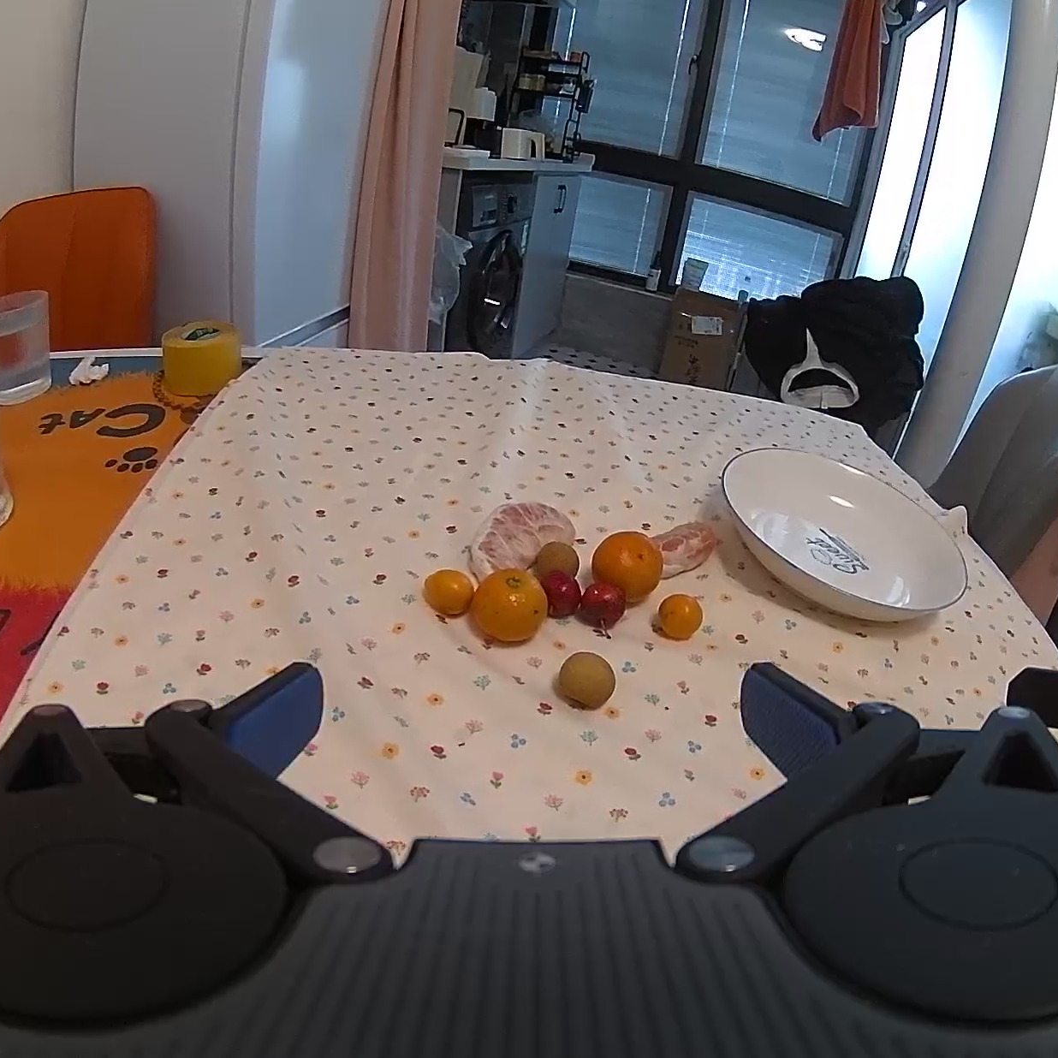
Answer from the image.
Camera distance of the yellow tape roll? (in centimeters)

51.4cm

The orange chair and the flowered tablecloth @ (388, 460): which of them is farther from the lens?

the orange chair

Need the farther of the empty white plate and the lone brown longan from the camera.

the empty white plate

